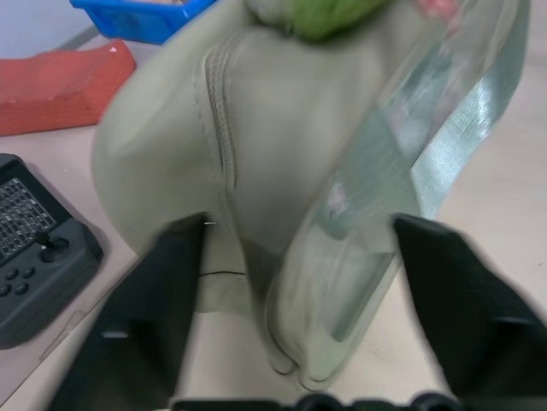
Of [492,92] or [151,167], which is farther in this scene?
[492,92]

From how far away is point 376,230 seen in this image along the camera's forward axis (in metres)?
0.145

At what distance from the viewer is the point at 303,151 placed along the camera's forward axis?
10.2 centimetres

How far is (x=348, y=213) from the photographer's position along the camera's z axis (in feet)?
0.400

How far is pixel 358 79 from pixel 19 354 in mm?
280

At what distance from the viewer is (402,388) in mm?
175

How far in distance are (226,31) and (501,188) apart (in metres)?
0.216

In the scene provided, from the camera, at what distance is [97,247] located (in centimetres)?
25.1

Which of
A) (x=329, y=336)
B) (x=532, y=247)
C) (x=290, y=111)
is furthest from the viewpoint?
(x=532, y=247)

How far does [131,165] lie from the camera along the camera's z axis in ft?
0.341

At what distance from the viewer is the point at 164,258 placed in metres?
0.083

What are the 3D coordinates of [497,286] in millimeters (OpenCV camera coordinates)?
(49, 17, 72)

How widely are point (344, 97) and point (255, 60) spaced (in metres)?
0.030

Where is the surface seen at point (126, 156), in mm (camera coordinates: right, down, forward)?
(-44, -15, 102)

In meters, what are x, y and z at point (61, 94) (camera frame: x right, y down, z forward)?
(-0.225, -0.120, 0.355)

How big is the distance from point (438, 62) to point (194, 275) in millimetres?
131

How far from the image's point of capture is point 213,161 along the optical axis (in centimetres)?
9.9

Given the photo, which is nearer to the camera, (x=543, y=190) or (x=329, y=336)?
(x=329, y=336)

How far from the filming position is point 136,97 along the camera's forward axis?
4.20 inches

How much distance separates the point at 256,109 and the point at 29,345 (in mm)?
249

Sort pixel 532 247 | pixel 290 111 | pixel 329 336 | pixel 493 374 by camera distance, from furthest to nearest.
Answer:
pixel 532 247, pixel 329 336, pixel 290 111, pixel 493 374

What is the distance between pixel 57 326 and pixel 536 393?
0.272m

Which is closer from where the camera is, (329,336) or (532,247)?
(329,336)
